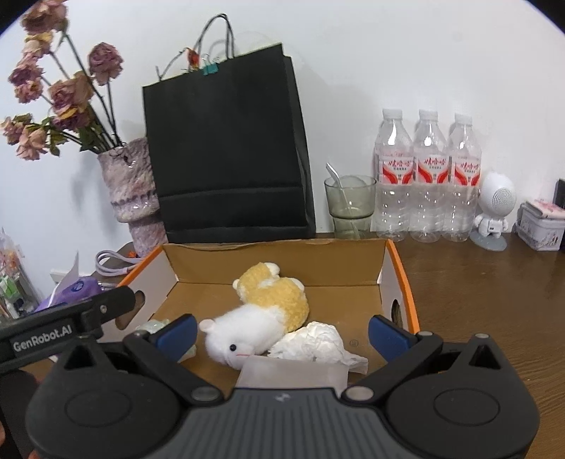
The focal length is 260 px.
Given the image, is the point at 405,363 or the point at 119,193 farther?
the point at 119,193

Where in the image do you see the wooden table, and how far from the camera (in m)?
(494, 300), 0.270 m

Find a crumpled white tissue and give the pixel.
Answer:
(313, 343)

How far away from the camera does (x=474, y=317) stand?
0.26 metres

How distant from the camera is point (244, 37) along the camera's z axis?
343 millimetres

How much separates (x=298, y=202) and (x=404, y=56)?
318mm

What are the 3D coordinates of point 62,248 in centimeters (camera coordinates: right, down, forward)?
(-87.8, -2.5, 77.7)

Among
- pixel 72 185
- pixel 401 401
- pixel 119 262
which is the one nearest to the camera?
pixel 401 401

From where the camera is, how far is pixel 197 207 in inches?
16.29

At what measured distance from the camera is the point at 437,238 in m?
0.42

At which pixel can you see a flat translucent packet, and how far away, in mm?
(293, 371), 189 mm

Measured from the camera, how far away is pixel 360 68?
0.34 meters

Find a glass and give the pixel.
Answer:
(350, 205)

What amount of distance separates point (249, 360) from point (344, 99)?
0.41 meters

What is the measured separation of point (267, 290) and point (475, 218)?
0.41 metres

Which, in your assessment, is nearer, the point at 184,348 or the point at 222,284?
the point at 184,348

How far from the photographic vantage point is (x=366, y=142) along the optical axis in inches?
16.11

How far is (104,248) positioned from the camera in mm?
699

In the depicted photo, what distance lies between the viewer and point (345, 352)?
0.23 meters

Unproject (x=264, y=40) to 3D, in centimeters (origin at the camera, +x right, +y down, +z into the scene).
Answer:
(-3.1, -37.1, 34.2)

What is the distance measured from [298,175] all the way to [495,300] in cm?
32.9

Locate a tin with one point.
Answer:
(540, 226)
